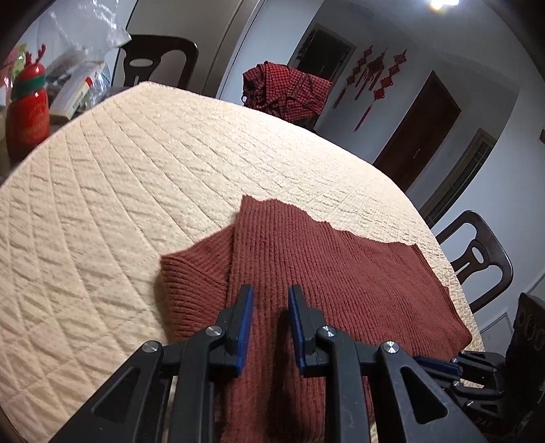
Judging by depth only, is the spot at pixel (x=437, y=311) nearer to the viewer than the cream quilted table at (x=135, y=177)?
No.
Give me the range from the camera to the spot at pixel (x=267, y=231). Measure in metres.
About 0.177 metres from the camera.
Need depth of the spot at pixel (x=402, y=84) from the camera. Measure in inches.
The camera is 66.7 inches from the spot at pixel (x=402, y=84).
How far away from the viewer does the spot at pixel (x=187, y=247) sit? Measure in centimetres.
Depth: 14.7 centimetres.
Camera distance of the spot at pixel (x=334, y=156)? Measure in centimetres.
51.2 centimetres or so.
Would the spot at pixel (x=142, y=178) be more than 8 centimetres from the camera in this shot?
Yes.
